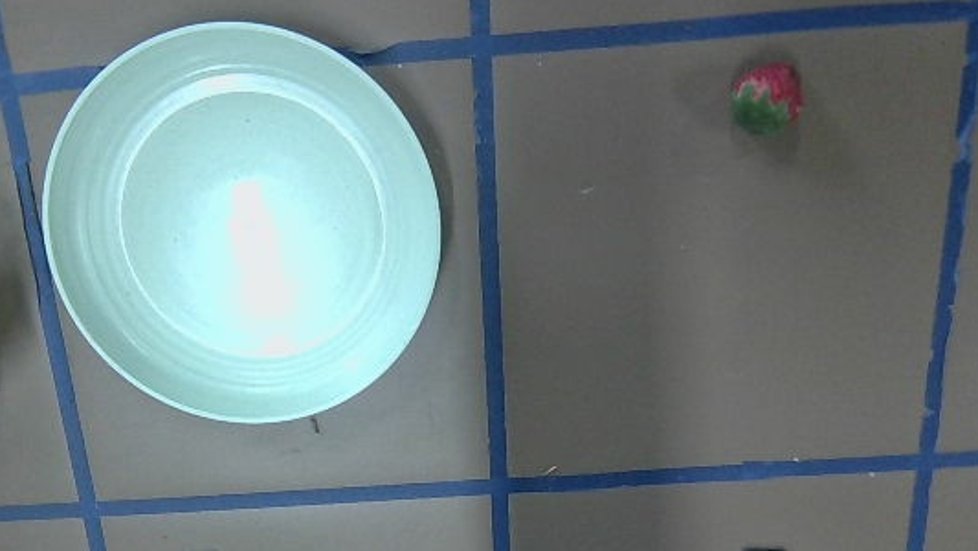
(1) Suppose the small red strawberry at pixel x=766, y=94 gets the label 'smaller item' and the plate at pixel x=241, y=201 gets 'larger item'. Is that labeling mistaken?
Solution: No.
(2) Would the NumPy slice img[:, img.shape[1] // 2:] include the small red strawberry at pixel x=766, y=94?
Solution: Yes.
(3) Would the claim that the plate at pixel x=241, y=201 is smaller than the small red strawberry at pixel x=766, y=94 be incorrect for the real objects?
Solution: Yes.
